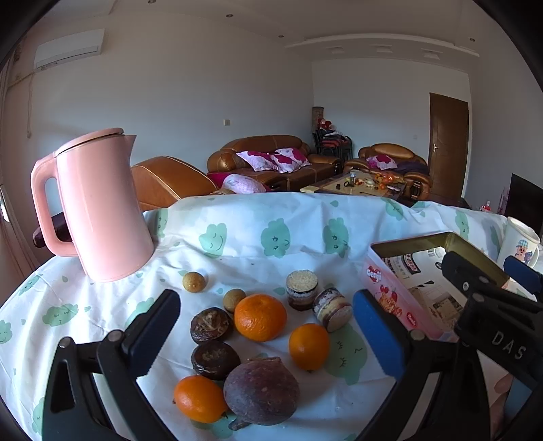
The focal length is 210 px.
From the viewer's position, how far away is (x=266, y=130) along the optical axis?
10.339 ft

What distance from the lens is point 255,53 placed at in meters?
2.46

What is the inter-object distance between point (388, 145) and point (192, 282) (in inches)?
163.58

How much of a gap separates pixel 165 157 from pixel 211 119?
1.53 metres

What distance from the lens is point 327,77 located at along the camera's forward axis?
3508mm

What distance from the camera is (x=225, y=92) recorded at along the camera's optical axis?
7.772 ft

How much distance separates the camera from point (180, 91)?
6.254 feet

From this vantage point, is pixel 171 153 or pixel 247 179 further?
pixel 171 153

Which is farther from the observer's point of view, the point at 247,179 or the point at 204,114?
the point at 204,114

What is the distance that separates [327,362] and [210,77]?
302.2 cm

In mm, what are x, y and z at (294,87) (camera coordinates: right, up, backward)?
(578, 2880, -3366)

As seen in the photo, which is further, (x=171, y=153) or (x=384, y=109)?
(x=384, y=109)

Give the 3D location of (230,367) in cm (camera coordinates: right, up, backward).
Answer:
(-2.7, -10.4, -13.3)

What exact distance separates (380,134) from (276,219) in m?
4.32

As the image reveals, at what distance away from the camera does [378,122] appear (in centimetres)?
330.9

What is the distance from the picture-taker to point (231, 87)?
2.40 m

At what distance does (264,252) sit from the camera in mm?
300

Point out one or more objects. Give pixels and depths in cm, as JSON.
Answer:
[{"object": "pink tin", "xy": [394, 292], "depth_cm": 17.0}, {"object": "pink kettle", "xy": [98, 210], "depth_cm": 21.2}, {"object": "large purple fruit", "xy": [261, 392], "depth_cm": 9.3}]
